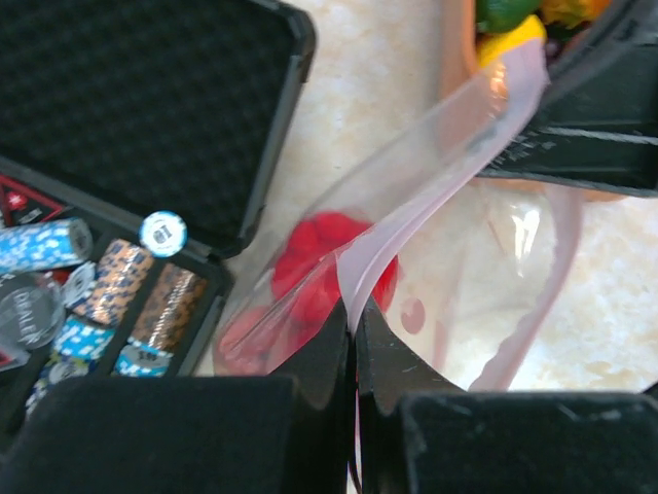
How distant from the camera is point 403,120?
19.61 inches

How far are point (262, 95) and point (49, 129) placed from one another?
206 mm

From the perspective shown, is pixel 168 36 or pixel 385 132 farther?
pixel 385 132

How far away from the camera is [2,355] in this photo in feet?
1.23

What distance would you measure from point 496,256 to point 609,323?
144 mm

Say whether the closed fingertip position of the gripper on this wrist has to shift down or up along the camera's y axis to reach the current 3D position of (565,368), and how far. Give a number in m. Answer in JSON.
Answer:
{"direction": "down", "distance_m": 0.107}

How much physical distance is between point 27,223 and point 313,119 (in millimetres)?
290

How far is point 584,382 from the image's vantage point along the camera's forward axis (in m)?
0.44

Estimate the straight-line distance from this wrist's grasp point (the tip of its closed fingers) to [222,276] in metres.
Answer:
0.27

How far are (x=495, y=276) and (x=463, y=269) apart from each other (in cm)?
3.6

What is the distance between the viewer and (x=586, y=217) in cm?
48.1

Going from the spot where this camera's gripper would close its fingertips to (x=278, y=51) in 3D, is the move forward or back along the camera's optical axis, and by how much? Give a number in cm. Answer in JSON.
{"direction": "forward", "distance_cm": 18.7}

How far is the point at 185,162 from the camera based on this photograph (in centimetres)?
39.5

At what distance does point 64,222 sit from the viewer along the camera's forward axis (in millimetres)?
382

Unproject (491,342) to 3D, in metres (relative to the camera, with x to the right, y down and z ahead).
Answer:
(0.169, 0.098, 0.448)

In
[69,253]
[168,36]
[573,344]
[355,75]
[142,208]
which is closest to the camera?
[168,36]

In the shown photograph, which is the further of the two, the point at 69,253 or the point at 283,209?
the point at 283,209

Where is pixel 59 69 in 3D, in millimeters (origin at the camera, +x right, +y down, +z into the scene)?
(-229, -151, 388)

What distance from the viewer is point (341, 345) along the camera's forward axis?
101 millimetres

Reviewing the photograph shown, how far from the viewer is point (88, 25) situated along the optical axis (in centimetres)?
36.7

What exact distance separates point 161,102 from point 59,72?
3.73 inches

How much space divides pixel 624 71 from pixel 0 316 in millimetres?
450

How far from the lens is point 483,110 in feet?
0.61

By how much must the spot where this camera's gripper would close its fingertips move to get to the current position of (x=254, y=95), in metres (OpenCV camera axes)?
(-0.068, -0.140, 0.209)

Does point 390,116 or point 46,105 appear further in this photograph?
point 390,116

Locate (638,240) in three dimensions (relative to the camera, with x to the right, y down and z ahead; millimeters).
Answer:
(351, -8, 478)

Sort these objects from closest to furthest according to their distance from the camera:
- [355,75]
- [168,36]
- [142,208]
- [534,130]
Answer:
[534,130], [168,36], [142,208], [355,75]
